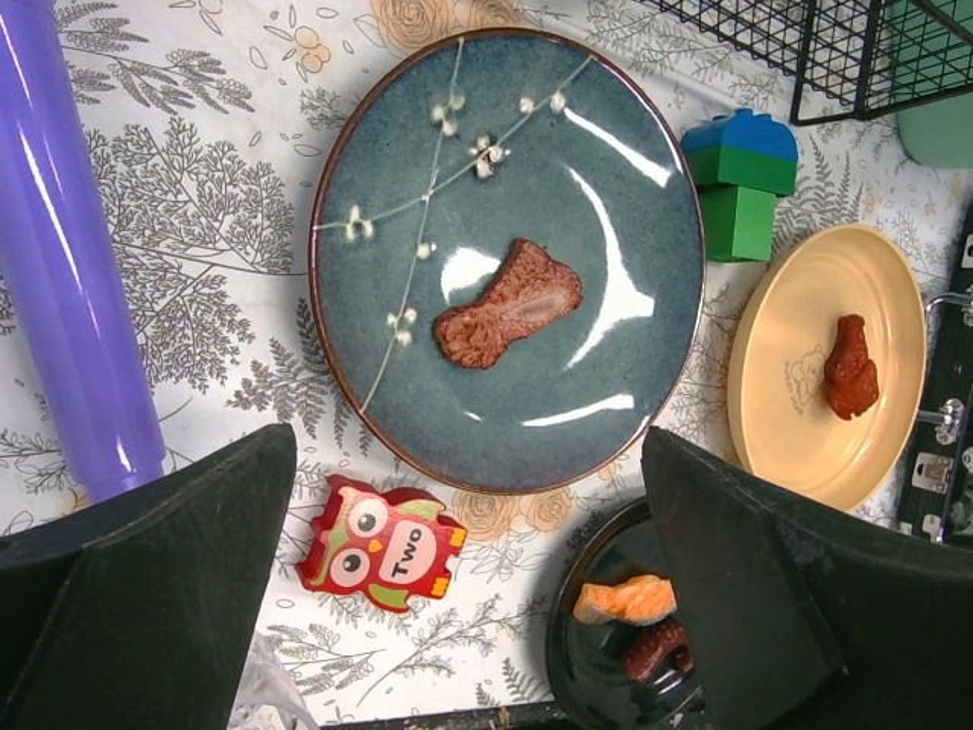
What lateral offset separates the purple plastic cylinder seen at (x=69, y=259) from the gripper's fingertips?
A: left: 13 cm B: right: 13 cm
A: left: 13 cm
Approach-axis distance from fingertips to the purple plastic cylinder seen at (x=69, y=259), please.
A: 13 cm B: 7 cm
B: 7 cm
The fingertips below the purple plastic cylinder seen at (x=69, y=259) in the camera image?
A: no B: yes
B: yes
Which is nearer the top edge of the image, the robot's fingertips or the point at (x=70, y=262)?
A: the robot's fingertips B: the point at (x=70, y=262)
B: the point at (x=70, y=262)
